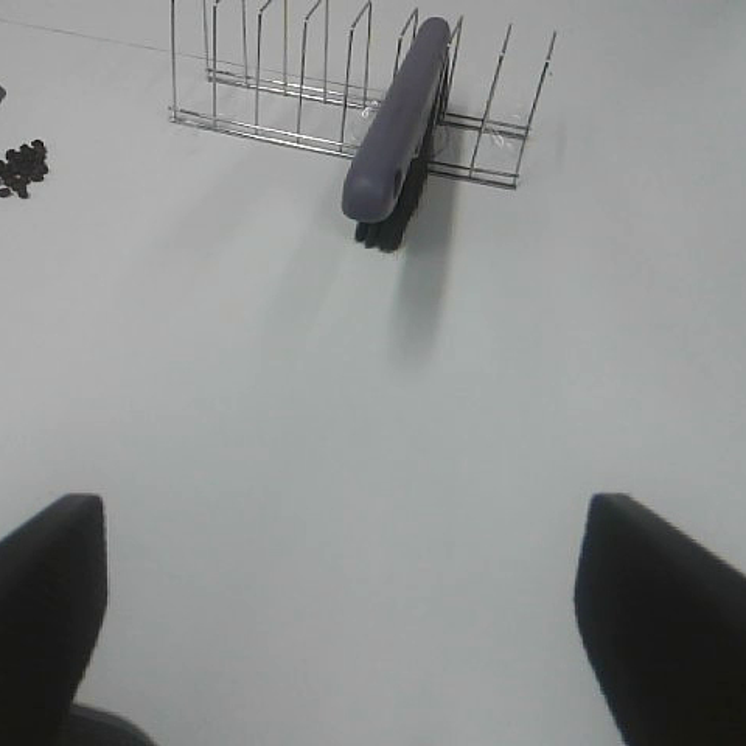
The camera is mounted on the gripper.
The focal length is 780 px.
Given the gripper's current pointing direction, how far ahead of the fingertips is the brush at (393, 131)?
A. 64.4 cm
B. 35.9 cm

B

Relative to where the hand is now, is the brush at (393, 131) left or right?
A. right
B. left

A

